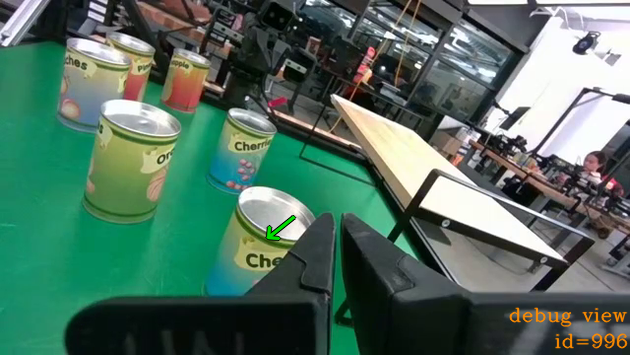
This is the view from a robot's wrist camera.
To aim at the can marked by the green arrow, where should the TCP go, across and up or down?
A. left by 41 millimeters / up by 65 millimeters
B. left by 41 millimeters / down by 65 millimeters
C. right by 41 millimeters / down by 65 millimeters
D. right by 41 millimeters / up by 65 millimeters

B. left by 41 millimeters / down by 65 millimeters

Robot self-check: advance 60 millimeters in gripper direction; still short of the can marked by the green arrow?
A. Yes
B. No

A. Yes

